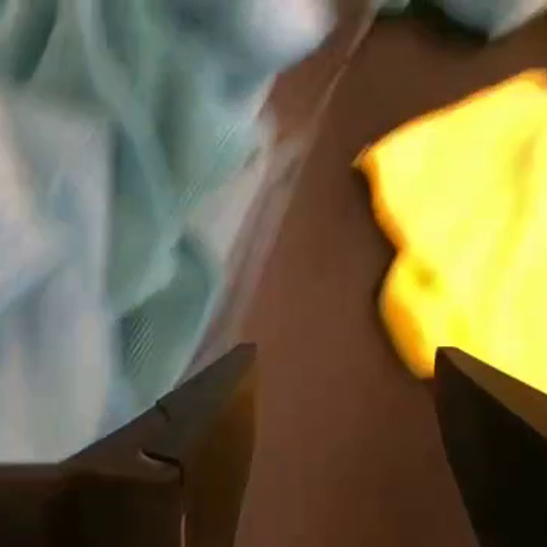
1. If this photo were mirrored side-to-side, on which side of centre would the blue towel at (35, 123) be: left or right?
right
2. Starting at the middle of the photo, does the path to the blue towel at (35, 123) head away from or towards the left border?
towards
